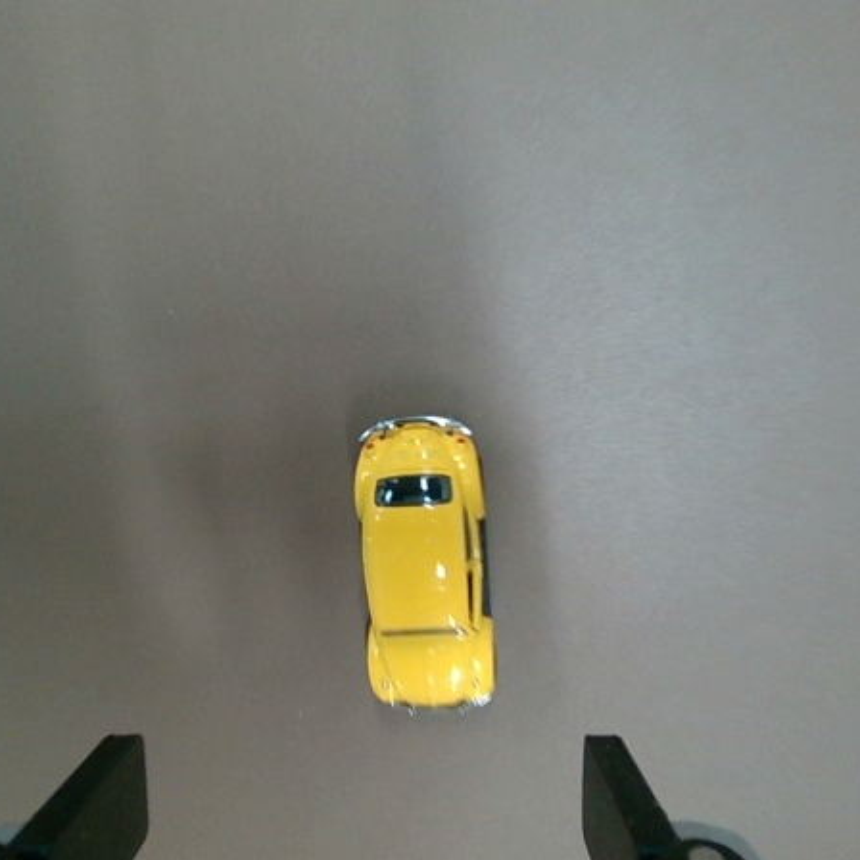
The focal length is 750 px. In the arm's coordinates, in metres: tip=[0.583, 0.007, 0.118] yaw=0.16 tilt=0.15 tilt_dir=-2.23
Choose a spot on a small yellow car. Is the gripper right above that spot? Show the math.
Small yellow car: pixel (430, 642)
Where the gripper would land: (411, 603)
Gap right in the image ≈ 0.007 m
Gap up in the image ≈ -0.015 m
Image right, in the arm's axes = (cos(yaw), sin(yaw)) = (cos(0.16), sin(0.16)) = (0.987, 0.159)
Image up, in the arm's axes = (-sin(yaw), cos(yaw)) = (-0.159, 0.987)
Move = gap right × image right + gap up × image up = 0.007 × (0.987, 0.159) + (-0.015) × (-0.159, 0.987) = (0.009, -0.014) m
Goal = tip + move = (0.583, 0.007) + (0.009, -0.014) = (0.592, -0.007) m
Length of the move = √(0.009² + (-0.014)²) = 0.017 m
Lined up (within 0.02 m)? 0.017 < 0.02, so yes
